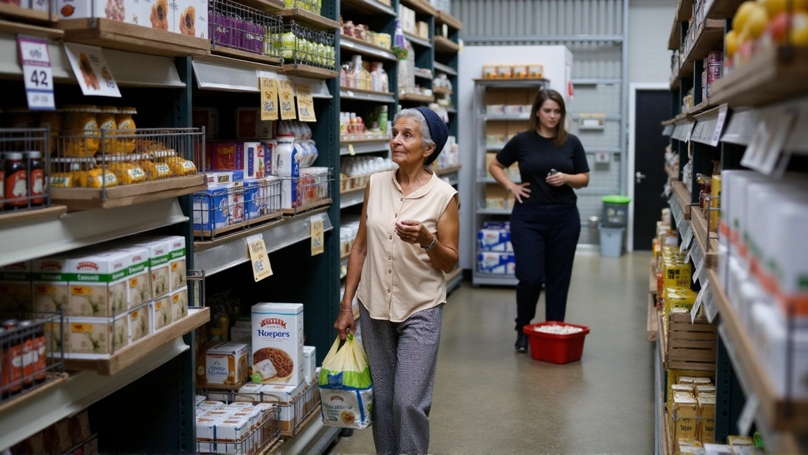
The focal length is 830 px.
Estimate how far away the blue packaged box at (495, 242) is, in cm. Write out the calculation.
Edge pixels: (477, 240), (510, 241)
True span ≈ 36.3 cm
Span in pixels = √((510 − 477)² + (241 − 240)²) = 33 px
Depth = focal length × true span / span in pixels = 830 × 36.3 / 33 = 913.0 cm
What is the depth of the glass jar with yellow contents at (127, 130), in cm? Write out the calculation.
Edge pixels: (126, 107), (125, 153)
True span ≈ 13.8 cm
Span in pixels = √((126 − 125)² + (153 − 107)²) = 46 px
Depth = focal length × true span / span in pixels = 830 × 13.8 / 46 = 249.0 cm
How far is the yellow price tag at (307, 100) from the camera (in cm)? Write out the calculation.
Edge pixels: (302, 84), (308, 121)
True span ≈ 18.9 cm
Span in pixels = √((308 − 302)² + (121 − 84)²) = 37 px
Depth = focal length × true span / span in pixels = 830 × 18.9 / 37 = 424.0 cm
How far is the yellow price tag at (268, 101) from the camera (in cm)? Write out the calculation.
Edge pixels: (268, 77), (269, 120)
True span ≈ 19.0 cm
Span in pixels = √((269 − 268)² + (120 − 77)²) = 43 px
Depth = focal length × true span / span in pixels = 830 × 19.0 / 43 = 366.7 cm
